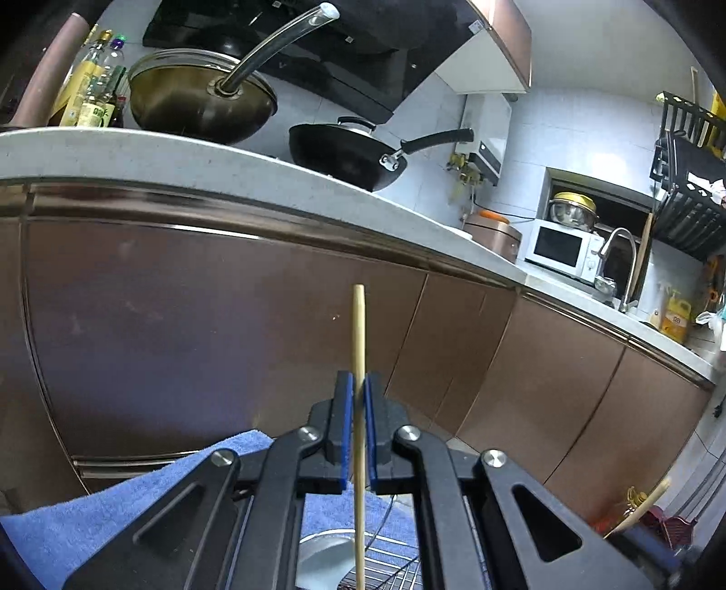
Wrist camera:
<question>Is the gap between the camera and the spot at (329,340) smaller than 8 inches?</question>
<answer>Nope.</answer>
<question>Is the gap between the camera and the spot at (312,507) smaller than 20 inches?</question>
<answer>Yep.</answer>
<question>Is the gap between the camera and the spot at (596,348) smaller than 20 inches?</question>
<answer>Nope.</answer>
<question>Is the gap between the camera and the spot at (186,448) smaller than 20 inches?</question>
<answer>Yep.</answer>
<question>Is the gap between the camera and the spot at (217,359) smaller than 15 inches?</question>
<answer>Yep.</answer>
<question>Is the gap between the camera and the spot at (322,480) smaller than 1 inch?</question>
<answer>Nope.</answer>
